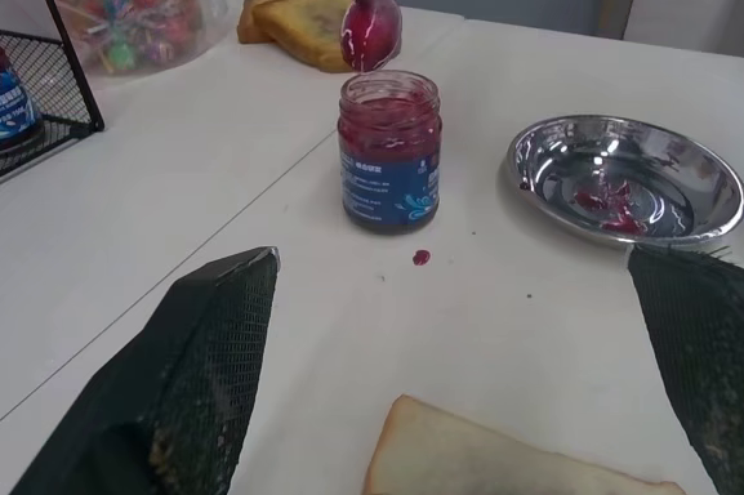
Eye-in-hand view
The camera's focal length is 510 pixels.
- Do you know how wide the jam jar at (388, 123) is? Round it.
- Somewhere near 5 centimetres.
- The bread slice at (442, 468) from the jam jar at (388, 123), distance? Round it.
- Looks like 16 centimetres.
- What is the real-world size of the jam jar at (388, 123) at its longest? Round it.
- I'd put the jam jar at (388, 123) at 9 centimetres.
